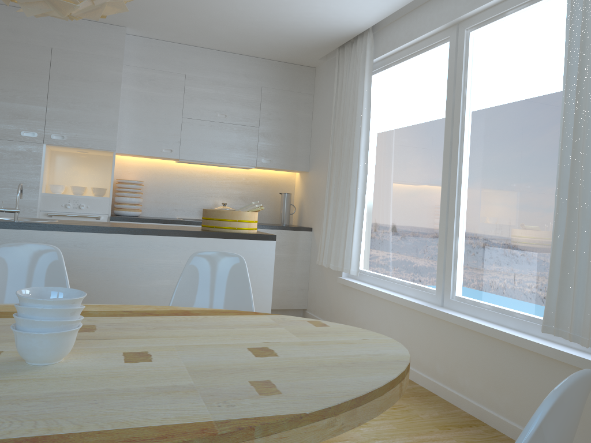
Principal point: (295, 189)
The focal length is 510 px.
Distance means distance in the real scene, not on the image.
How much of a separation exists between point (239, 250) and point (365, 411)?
7.13ft

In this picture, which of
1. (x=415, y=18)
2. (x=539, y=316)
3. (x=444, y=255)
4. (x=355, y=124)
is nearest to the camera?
(x=539, y=316)

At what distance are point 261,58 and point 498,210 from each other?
3.21 meters

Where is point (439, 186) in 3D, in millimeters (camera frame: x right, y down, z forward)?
(1009, -23, 3577)

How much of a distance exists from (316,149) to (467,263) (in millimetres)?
2514

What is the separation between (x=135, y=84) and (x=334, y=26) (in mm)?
1998

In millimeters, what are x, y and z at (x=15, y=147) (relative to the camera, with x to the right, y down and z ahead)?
(-2400, -359, 4376)

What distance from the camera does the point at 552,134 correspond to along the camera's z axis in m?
2.72

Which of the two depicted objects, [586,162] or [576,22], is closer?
[586,162]

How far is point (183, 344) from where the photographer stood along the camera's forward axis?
1.41 m

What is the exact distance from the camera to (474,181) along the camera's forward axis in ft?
10.6

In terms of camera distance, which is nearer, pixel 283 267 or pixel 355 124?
pixel 355 124

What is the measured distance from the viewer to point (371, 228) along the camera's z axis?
4.41 meters

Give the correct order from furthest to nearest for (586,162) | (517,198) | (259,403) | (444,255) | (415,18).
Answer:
1. (415,18)
2. (444,255)
3. (517,198)
4. (586,162)
5. (259,403)

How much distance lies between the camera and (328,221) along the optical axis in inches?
187

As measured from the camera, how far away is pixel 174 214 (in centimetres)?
543

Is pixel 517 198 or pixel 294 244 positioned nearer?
pixel 517 198

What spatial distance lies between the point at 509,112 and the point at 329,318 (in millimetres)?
2643

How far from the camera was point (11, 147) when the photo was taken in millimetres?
4367

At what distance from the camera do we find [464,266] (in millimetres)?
3272

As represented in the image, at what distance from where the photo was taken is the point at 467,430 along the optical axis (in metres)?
2.75

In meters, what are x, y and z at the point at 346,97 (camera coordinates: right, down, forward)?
(0.47, -0.85, 4.71)

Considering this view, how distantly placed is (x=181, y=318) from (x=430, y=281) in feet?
7.57
